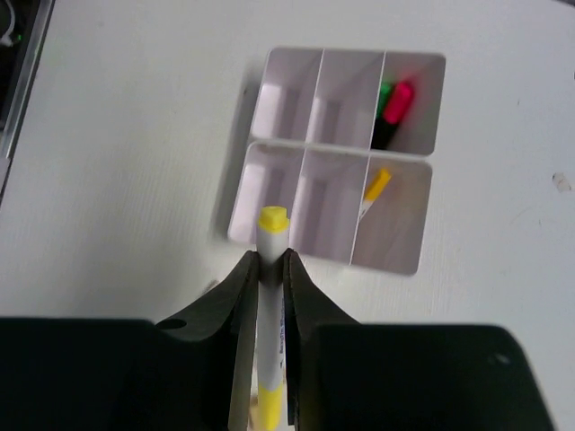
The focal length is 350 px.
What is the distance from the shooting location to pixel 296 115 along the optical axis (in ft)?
1.30

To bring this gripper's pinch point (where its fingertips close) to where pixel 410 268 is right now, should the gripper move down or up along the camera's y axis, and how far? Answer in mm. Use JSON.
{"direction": "down", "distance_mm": 21}

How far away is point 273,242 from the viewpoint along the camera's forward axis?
0.442ft

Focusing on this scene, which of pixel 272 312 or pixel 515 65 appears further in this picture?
pixel 515 65

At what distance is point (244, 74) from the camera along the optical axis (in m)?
0.40

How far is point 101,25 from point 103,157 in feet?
0.47

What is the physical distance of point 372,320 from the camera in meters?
0.40

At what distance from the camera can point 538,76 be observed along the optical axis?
1.587 ft

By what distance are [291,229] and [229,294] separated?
0.955ft

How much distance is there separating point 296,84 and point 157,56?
0.502 feet

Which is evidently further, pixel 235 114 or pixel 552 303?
pixel 552 303

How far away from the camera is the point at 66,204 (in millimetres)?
345

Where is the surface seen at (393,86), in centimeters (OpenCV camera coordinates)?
(10.6, -13.4, 35.0)

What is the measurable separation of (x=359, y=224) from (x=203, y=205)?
0.537 feet

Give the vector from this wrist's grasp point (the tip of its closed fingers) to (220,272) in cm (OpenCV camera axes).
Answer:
(-6.4, 3.8, 22.0)

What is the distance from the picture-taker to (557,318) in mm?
453

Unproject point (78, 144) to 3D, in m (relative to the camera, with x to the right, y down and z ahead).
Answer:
(-0.212, -0.078, 0.353)

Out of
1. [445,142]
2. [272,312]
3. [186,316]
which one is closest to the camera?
[186,316]

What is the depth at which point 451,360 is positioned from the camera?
32 mm

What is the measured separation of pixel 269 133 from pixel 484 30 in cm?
33.9

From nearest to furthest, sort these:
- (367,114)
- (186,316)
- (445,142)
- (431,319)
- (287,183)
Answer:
(186,316) < (367,114) < (287,183) < (431,319) < (445,142)

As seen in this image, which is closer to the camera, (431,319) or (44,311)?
(44,311)

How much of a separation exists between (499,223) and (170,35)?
45.6 cm

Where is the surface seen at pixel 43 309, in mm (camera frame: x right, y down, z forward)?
(-233, 84, 332)

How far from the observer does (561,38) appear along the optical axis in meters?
0.50

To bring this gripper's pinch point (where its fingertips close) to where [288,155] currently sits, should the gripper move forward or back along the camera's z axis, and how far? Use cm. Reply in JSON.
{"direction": "forward", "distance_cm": 18.3}

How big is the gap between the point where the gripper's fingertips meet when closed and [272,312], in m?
0.02
